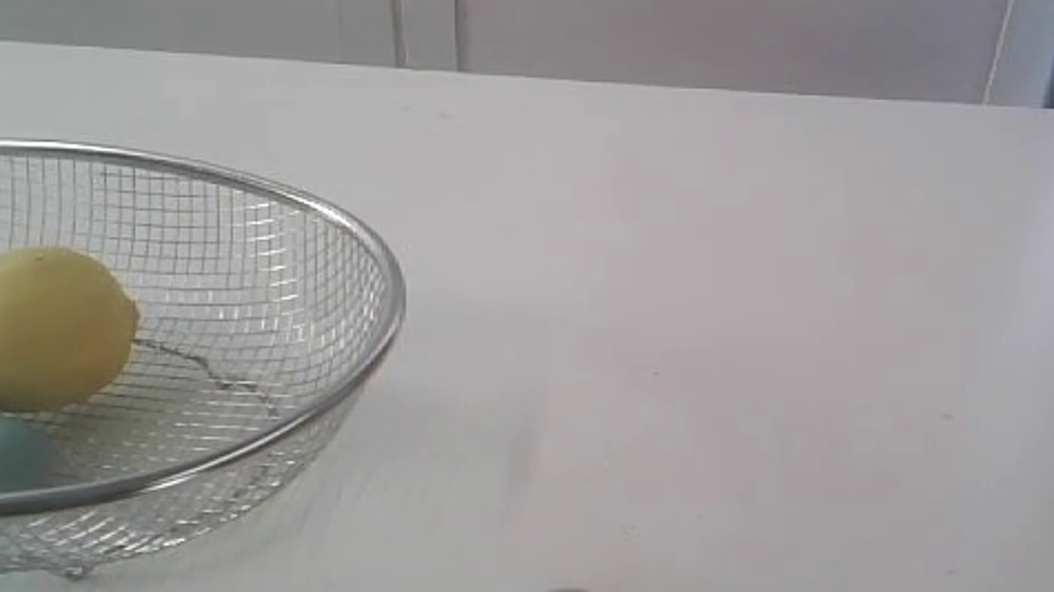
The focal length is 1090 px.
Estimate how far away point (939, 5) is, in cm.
105.5
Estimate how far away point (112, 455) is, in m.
0.390
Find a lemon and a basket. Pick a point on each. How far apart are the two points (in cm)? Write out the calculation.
Lemon: pixel (32, 329), depth ≈ 37.3 cm
Basket: pixel (267, 296), depth ≈ 43.4 cm
Difference in the image plane ≈ 6.2 cm
Depth difference = 43.4 − 37.3 = 6.1 cm
Straight-line distance = √(difference in the image plane² + depth difference²) = √(6.2² + 6.1²) = 8.7 cm
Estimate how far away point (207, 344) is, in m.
0.441
